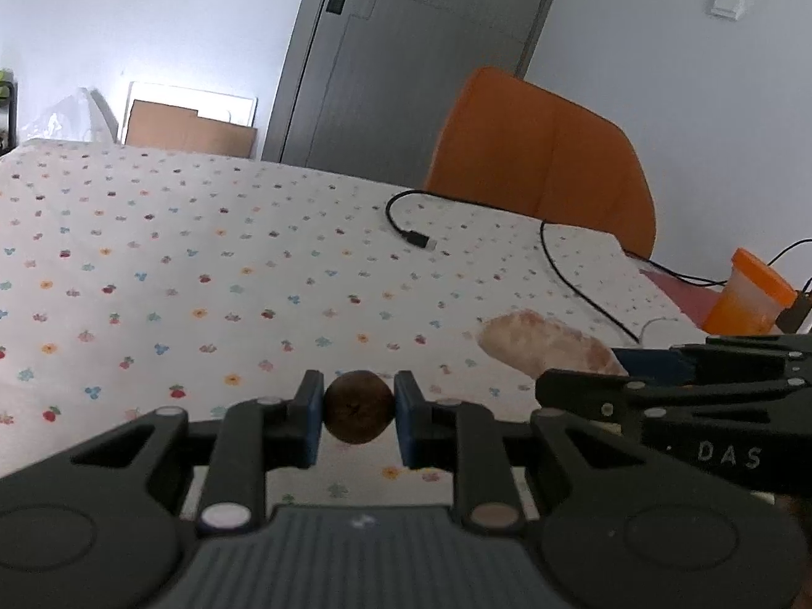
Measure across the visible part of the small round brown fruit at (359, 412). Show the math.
Actual size ≈ 2.2 cm
Edges: (359, 370), (359, 444)
Size in the image = 444 - 370 = 74 px
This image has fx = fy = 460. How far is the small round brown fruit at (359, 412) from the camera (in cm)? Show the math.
Distance from the camera = focal length * actual size / size in the image = 460 * 2.2 / 74 = 13.7 cm
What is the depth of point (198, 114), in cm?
141.3
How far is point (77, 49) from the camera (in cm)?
122.9
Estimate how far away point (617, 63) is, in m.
1.14
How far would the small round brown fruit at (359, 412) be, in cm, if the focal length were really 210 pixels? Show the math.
Distance from the camera = focal length * actual size / size in the image = 210 * 2.2 / 74 = 6.2 cm
